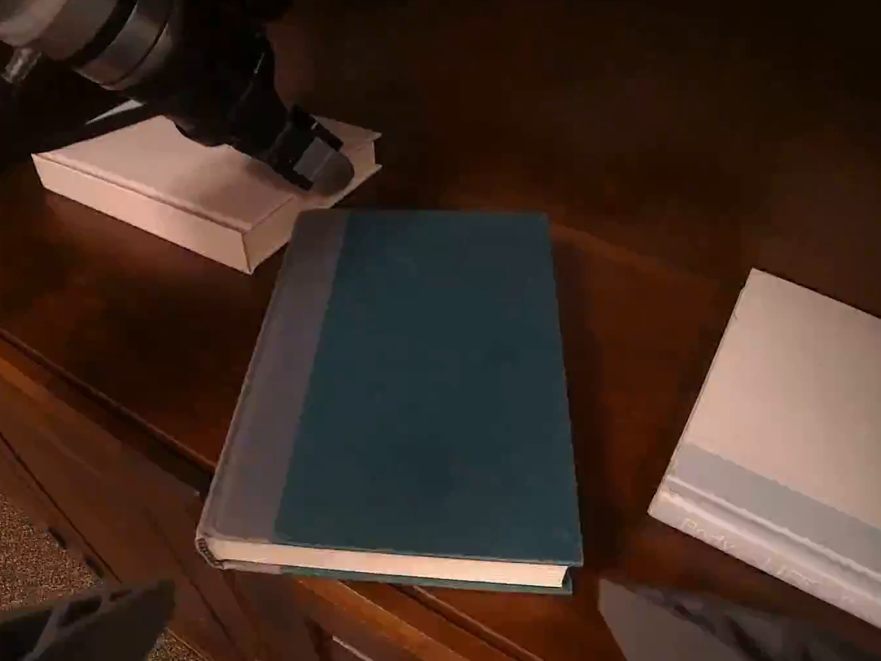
Which way, left or right, should the view swing so the shot moves off the blue book at (399, 434) and onto the white book at (215, 201)?
Left

Which side of the blue book at (399, 434) needs a block so the white book at (215, 201) can't slide sideways into it, left or right, from the camera's view?
Left

